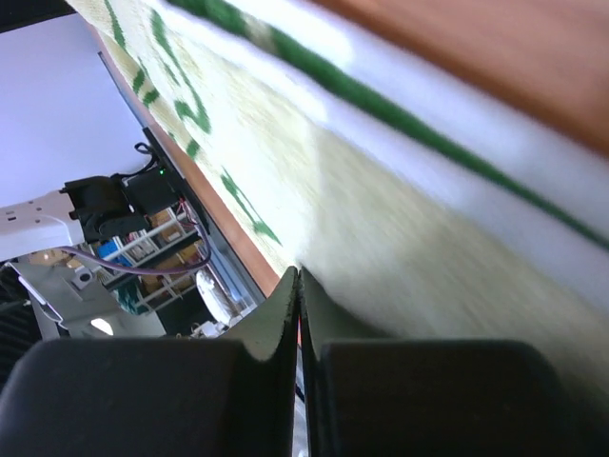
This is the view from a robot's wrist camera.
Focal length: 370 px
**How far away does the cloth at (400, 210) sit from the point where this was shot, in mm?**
64

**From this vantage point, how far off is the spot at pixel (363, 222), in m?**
0.078

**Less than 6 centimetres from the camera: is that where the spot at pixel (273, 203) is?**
No

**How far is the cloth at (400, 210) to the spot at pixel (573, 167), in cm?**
3.0

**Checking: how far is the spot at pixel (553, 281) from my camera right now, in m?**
0.045

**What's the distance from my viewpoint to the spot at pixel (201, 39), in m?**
0.091

